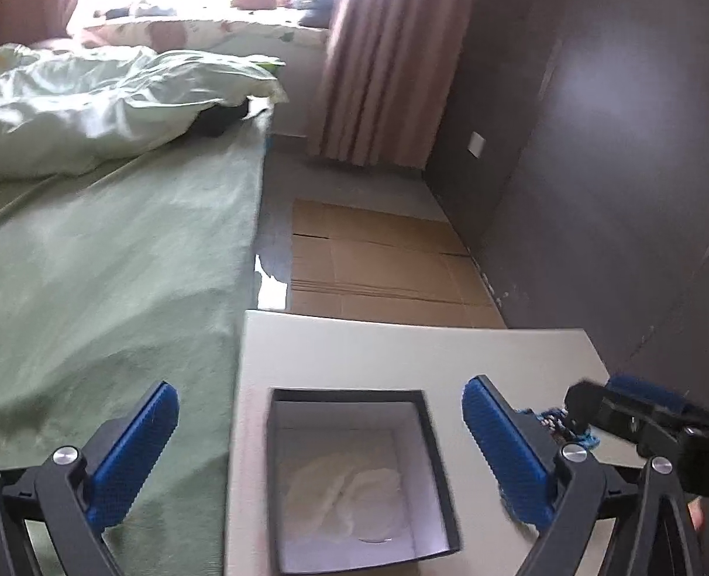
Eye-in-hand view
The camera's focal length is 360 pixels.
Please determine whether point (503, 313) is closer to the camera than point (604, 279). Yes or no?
no
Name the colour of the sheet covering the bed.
The sheet on the bed is green.
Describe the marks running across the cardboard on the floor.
The cardboard has straight crease lines running across it.
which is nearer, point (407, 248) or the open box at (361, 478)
the open box at (361, 478)
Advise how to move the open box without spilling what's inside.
Keep it level and grip the sides gently.
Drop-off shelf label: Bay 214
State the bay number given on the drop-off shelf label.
The drop-off shelf label gives Bay 214.
